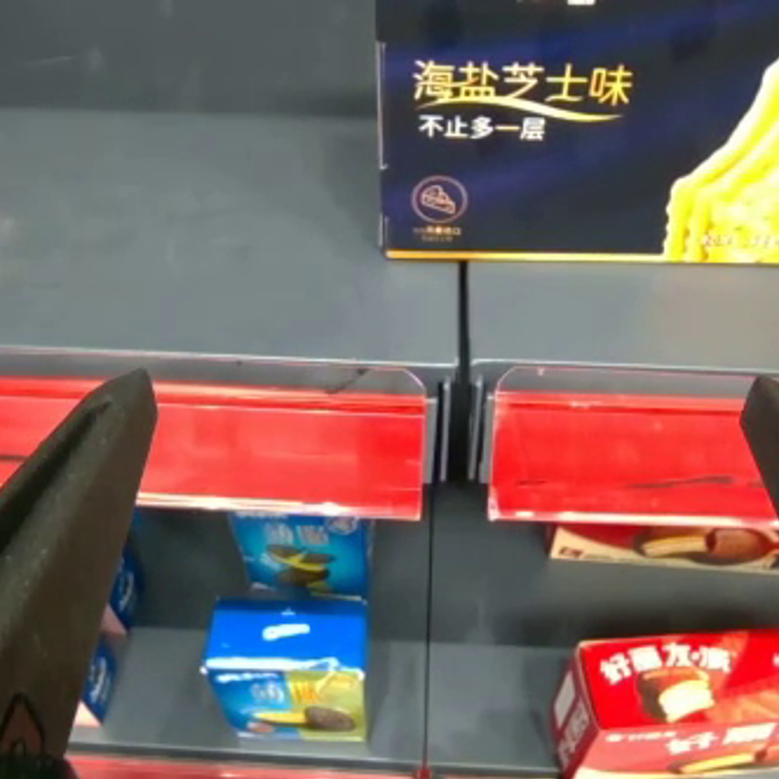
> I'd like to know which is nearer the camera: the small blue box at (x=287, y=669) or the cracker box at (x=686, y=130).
The cracker box.
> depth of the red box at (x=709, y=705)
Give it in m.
0.463 meters.
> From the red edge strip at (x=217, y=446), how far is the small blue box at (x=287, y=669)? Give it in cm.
26.1 centimeters.
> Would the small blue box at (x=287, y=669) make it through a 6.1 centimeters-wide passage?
No.
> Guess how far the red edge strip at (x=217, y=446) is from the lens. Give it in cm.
24.0 centimeters.
